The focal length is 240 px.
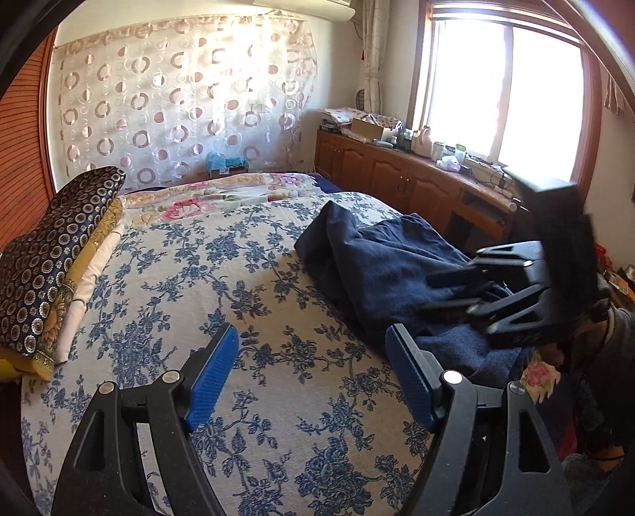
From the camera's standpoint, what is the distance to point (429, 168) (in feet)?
4.025

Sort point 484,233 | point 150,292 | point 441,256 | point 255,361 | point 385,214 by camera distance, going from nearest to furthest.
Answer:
point 255,361 < point 150,292 < point 441,256 < point 385,214 < point 484,233

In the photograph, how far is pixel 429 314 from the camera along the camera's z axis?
0.186 m

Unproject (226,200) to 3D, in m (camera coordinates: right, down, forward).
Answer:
(-0.406, -0.318, 1.080)

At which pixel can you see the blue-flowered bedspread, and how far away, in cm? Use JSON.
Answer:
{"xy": [199, 286], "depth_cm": 25.1}

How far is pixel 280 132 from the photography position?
1.855 metres

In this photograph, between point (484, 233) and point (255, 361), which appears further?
point (484, 233)

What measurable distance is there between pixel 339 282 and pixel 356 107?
2.330 metres

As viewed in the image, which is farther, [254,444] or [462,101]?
[462,101]

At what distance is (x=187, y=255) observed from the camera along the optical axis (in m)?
0.292

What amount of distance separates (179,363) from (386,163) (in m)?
1.643

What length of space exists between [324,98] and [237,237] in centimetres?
212.5

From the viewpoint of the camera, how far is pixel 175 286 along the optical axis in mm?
246

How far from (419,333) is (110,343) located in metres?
0.296

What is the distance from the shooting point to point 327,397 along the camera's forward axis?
173mm

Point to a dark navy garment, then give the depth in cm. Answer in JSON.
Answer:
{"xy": [377, 262], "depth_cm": 24.2}

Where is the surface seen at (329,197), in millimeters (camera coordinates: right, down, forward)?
(35, -145, 490)

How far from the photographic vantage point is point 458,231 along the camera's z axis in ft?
4.211

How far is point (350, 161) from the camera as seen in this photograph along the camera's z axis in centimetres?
177.7
